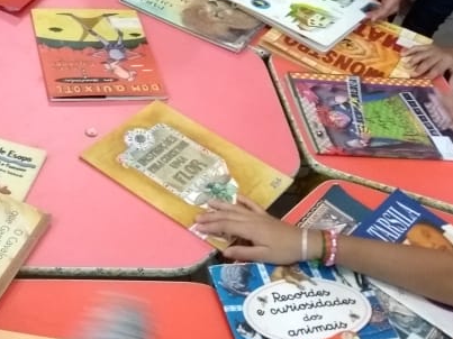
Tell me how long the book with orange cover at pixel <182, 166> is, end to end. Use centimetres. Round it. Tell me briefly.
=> 27 cm end to end.
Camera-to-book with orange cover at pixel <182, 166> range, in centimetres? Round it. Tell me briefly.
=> Roughly 167 cm.
